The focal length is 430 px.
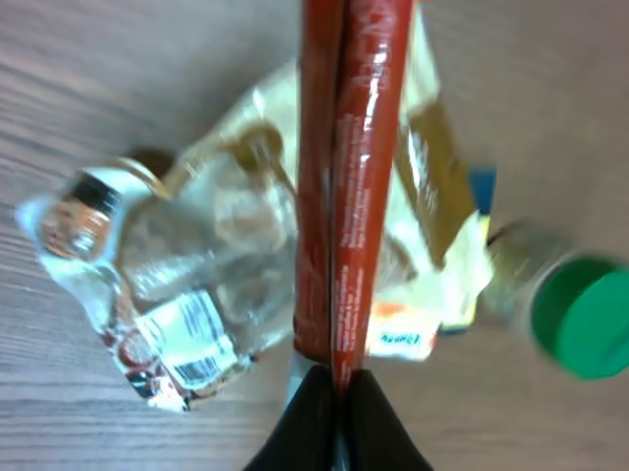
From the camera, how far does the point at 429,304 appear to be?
0.225 metres

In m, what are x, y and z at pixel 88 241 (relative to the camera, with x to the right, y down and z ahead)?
(-0.102, 0.003, 0.200)

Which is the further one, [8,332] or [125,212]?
[8,332]

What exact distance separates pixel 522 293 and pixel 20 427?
30.5cm

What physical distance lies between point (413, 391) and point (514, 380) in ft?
0.282

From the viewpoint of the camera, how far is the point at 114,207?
200 mm

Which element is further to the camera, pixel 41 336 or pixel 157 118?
pixel 41 336

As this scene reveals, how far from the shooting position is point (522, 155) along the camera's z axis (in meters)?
0.268

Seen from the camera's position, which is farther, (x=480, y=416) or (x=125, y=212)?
(x=480, y=416)

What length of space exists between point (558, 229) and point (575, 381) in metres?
0.142

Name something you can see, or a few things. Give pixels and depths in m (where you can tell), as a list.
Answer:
- white barcode label (199, 343): 0.212 m
- clear crinkled snack bag (180, 301)
- thin red packet (350, 170): 0.082 m
- green cap (595, 315): 0.212 m

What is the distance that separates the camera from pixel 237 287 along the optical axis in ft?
0.687

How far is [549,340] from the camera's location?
0.217 meters

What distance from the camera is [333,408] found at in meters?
0.082

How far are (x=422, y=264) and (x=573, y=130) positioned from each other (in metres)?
0.161

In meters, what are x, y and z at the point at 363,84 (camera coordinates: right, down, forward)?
(0.009, -0.028, 0.079)

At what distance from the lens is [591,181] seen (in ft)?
0.929

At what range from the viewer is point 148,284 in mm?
203
